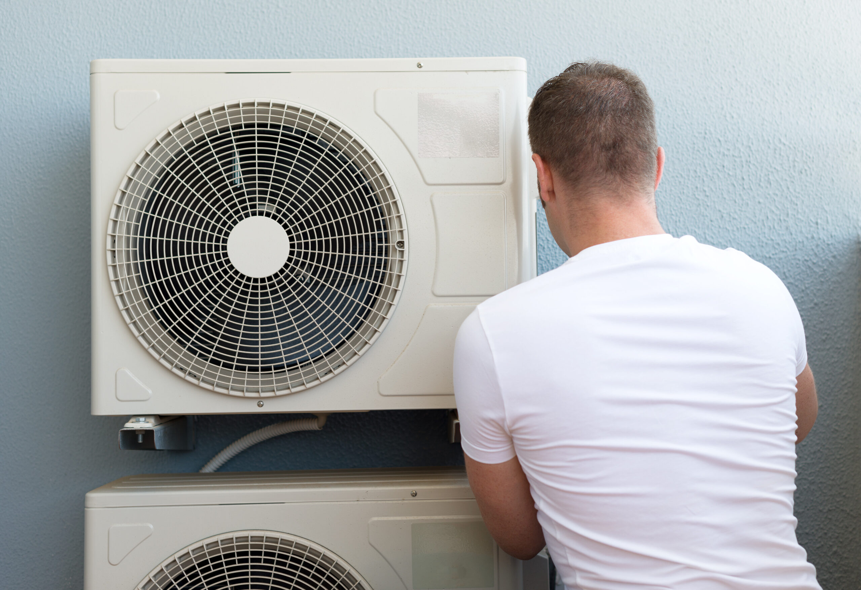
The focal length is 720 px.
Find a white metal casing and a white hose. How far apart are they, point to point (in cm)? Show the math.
White metal casing: at (411, 174), depth ≈ 112.5 cm
White hose: at (260, 438), depth ≈ 133.7 cm
Difference across the image ≈ 53.9 cm
Depth difference = 133.7 − 112.5 = 21.2 cm
Distance = √(difference across the image² + depth difference²) = √(53.9² + 21.2²) = 57.9 cm
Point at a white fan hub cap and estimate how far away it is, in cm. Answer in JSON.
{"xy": [258, 246], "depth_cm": 106.8}
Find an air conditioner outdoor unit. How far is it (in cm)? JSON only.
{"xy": [300, 230], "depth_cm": 109.0}
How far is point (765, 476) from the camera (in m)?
0.897
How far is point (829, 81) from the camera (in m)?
1.440
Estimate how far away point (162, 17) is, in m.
1.389
